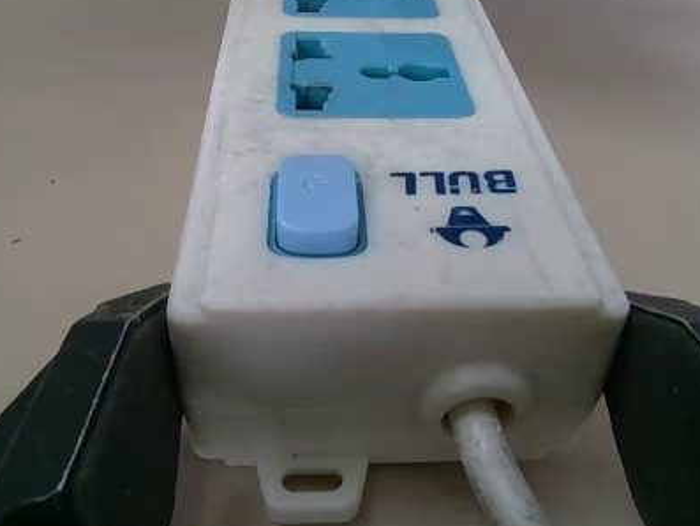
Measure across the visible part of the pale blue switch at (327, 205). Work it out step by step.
Physical size ≈ 1.0 cm
Edge pixels: (275, 205), (358, 205)
Size in the image = 358 - 275 = 83 px
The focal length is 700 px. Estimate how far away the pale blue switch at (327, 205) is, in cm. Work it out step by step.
Depth = focal length × physical size / size in the image = 700 × 1.0 / 83 = 8.4 cm
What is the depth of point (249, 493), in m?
0.10
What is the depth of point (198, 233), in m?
0.09
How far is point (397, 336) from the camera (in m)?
0.08
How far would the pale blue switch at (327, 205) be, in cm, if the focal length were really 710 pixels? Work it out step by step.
Depth = focal length × physical size / size in the image = 710 × 1.0 / 83 = 8.6 cm
